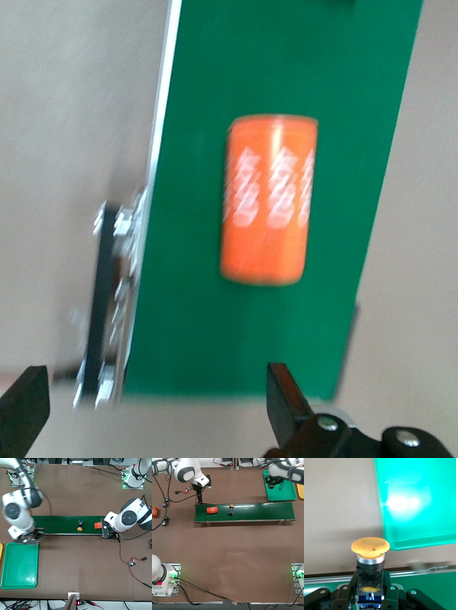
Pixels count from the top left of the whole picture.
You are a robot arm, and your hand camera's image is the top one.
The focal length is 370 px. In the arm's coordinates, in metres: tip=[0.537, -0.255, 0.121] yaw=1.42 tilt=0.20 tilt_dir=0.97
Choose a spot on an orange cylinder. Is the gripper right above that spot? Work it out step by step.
Orange cylinder: pixel (270, 211)
Spot straight below the gripper: (147, 319)
Offset right in the picture ≈ 0.068 m
Offset up in the picture ≈ 0.066 m
Picture right, in the arm's axes = (cos(yaw), sin(yaw)) = (cos(1.42), sin(1.42)) = (0.150, 0.989)
Picture up, in the arm's axes = (-sin(yaw), cos(yaw)) = (-0.989, 0.150)
Move = offset right * picture right + offset up * picture up = 0.068 * (0.150, 0.989) + 0.066 * (-0.989, 0.150) = (-0.055, 0.077) m
New position = tip + move = (0.537, -0.255) + (-0.055, 0.077) = (0.482, -0.178) m
Distance to move = sqrt((-0.055)^2 + 0.077^2) = 0.095 m
Lined up (within 0.02 m)? 0.095 >= 0.02, so no
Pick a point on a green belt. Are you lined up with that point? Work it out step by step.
Green belt: pixel (190, 285)
Spot straight below the gripper: (147, 319)
Offset right in the picture ≈ 0.027 m
Offset up in the picture ≈ 0.019 m
Picture right, in the arm's axes = (cos(yaw), sin(yaw)) = (cos(1.42), sin(1.42)) = (0.150, 0.989)
Picture up, in the arm's axes = (-sin(yaw), cos(yaw)) = (-0.989, 0.150)
Move = offset right * picture right + offset up * picture up = 0.027 * (0.150, 0.989) + 0.019 * (-0.989, 0.150) = (-0.015, 0.030) m
New position = tip + move = (0.537, -0.255) + (-0.015, 0.030) = (0.522, -0.225) m
Distance to move = sqrt((-0.015)^2 + 0.030^2) = 0.034 m
Lined up (within 0.02 m)? 0.034 >= 0.02, so no
